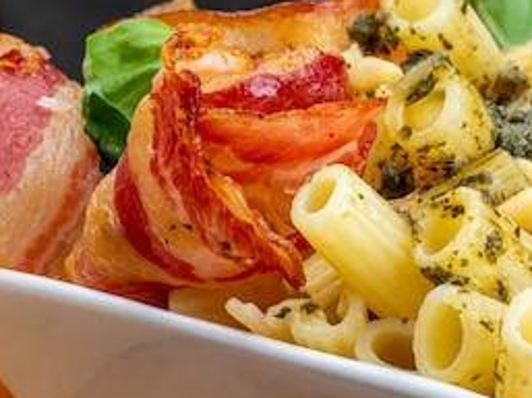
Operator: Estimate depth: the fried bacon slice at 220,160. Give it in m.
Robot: 0.437 m.
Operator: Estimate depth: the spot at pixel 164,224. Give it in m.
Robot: 0.430 m.
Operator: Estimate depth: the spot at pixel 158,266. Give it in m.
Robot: 0.437 m.
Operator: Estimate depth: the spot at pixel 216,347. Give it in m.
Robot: 0.422 m.
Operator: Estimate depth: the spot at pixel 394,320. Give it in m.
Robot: 0.432 m.
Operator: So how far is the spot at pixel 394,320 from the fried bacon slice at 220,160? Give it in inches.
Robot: 1.5 in.
